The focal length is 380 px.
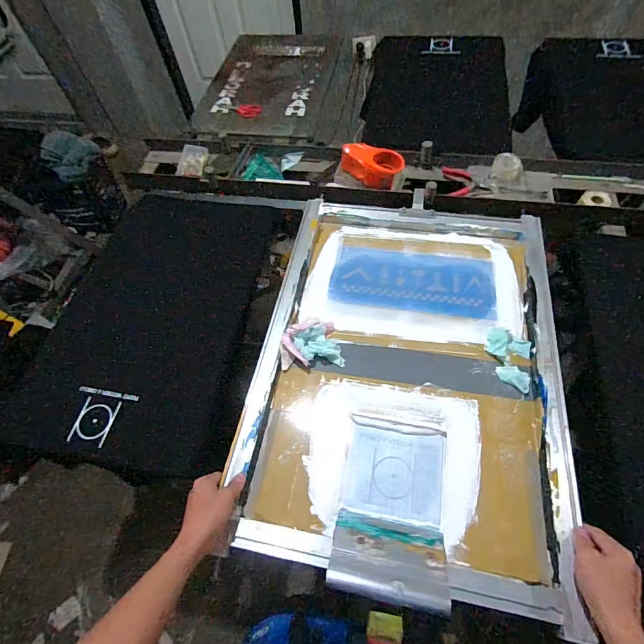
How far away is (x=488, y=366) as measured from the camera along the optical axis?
2.307ft

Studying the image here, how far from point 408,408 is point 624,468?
1175 millimetres

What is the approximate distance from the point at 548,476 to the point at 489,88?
109.2 centimetres

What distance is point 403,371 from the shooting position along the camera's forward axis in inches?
28.46

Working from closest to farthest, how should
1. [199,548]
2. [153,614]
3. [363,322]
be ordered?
[153,614], [199,548], [363,322]

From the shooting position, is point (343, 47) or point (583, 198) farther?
point (343, 47)

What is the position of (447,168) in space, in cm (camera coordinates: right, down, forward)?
(33.0, -40.3, 99.7)

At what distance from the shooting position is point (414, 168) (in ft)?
3.40

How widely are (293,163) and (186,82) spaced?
6.150 feet

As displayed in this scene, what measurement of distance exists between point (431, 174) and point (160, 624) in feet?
3.46

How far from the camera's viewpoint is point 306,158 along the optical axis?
109.2cm

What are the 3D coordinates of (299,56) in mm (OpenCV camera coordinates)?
(-81, -960, 1371)

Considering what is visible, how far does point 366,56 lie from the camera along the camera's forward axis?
197.5 cm

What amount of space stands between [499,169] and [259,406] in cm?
78.3

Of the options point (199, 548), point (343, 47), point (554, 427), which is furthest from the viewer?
point (343, 47)

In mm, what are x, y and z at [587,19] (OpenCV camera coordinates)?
(1196, -1367, 1709)

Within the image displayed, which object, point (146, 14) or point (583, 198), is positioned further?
point (146, 14)

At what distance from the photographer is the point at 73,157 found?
2081 millimetres

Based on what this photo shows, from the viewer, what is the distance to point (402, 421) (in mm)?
657

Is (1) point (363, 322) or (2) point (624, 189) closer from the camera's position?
(1) point (363, 322)

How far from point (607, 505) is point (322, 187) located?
4.891 feet

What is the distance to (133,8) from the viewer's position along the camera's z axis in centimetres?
215.6

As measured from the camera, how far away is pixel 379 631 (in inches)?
19.08
